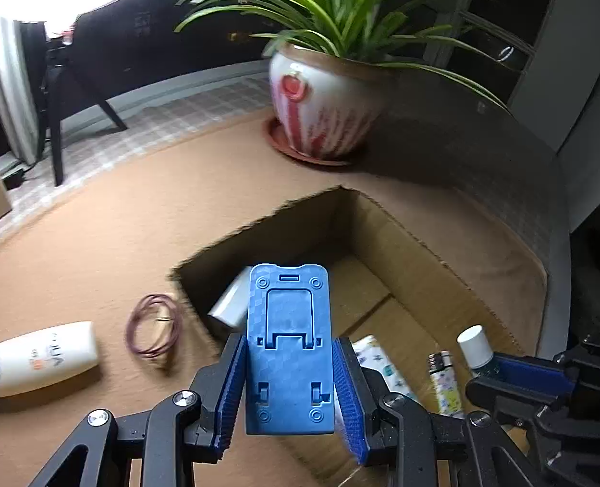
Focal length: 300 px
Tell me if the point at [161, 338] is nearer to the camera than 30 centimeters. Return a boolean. True
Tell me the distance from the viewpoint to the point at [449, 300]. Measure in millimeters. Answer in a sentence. From the lens, the point at [449, 300] is about 238 millimeters away.
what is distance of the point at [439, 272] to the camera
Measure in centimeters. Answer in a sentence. Looking through the camera, the point at [439, 272] is about 24 centimeters away.
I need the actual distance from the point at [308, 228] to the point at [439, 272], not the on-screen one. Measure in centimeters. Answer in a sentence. Measured in 3D, the distance from the point at [308, 228] to the point at [439, 272] is 13 centimeters.
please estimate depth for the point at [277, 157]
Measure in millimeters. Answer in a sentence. The camera sees the point at [277, 157] at a depth of 404 millimeters.
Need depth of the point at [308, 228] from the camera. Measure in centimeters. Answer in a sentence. Looking through the camera, the point at [308, 228] is about 28 centimeters away.
